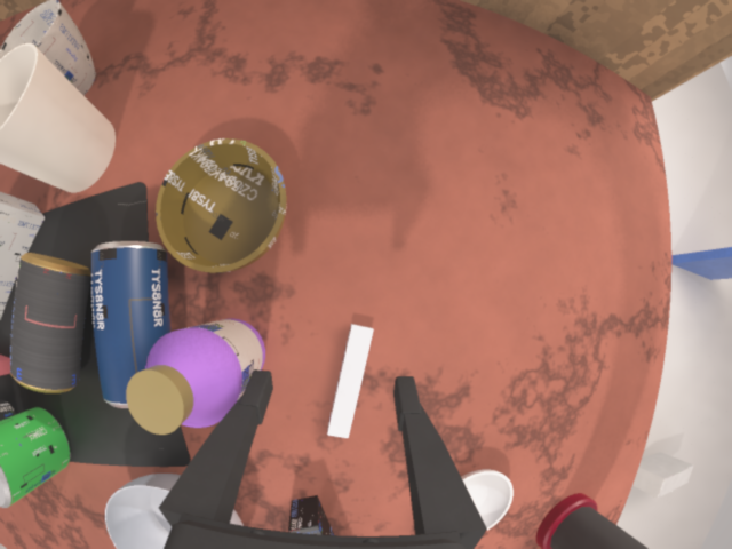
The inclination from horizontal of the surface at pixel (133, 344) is 31 degrees.
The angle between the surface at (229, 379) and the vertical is 27 degrees.
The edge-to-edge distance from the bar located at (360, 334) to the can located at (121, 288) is 12.8 cm.
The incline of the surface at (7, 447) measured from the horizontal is 90 degrees.
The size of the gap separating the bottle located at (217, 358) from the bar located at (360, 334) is 6.4 cm.
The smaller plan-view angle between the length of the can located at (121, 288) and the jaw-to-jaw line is 84 degrees.
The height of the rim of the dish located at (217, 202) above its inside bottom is 3.7 cm.
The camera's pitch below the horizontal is 81 degrees.
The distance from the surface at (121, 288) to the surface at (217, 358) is 10.6 cm.
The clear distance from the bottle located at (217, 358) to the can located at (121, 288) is 1.5 cm.
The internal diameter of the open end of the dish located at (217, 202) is 9.7 cm.
